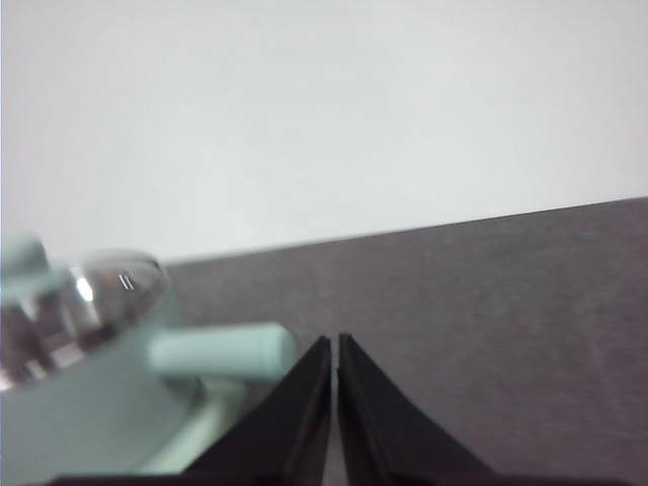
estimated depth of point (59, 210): 0.79 m
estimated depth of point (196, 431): 0.30 m
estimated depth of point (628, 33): 0.62 m
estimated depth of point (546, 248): 0.58 m
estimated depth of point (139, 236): 0.80 m
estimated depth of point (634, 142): 0.66 m
